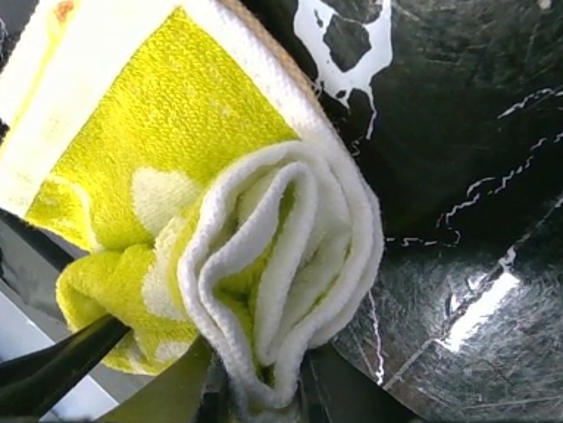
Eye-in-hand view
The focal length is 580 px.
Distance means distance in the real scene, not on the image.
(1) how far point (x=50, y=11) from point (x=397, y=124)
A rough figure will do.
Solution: 9 cm
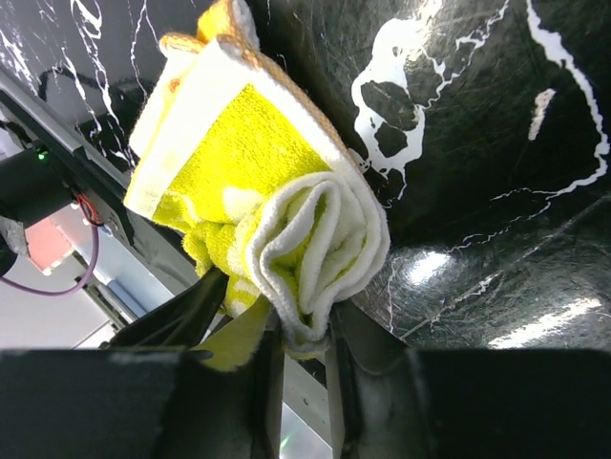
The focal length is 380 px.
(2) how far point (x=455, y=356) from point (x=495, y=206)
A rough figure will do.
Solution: 7 cm
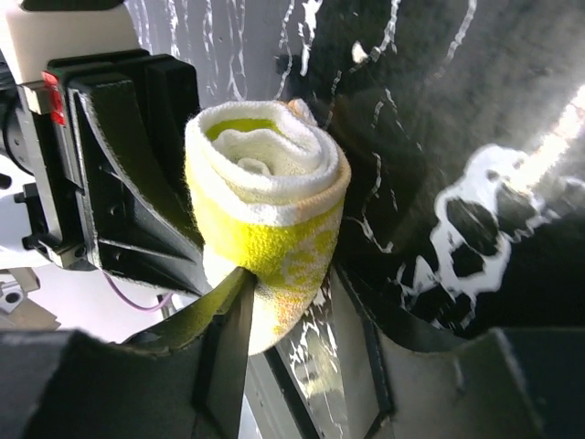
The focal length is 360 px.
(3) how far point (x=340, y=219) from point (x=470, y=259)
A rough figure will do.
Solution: 5 cm
